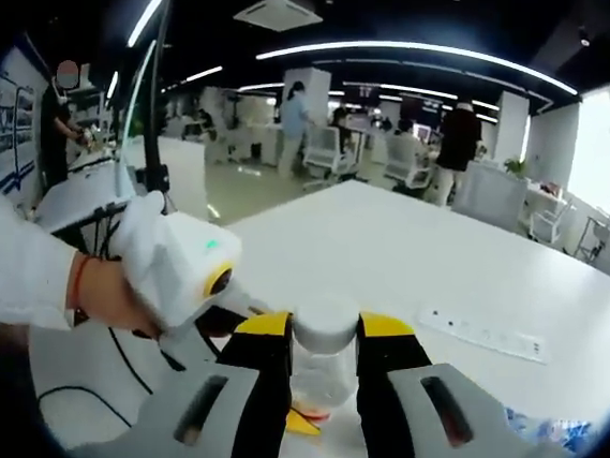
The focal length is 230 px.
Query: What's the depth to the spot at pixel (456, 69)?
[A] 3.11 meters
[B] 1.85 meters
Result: A
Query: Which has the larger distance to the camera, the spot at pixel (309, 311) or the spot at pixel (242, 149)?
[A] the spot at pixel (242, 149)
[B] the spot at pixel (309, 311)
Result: A
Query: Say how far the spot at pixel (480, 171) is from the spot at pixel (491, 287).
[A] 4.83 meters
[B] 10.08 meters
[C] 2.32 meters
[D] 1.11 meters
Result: D
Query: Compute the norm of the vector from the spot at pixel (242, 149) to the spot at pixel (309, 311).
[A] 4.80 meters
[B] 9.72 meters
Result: A
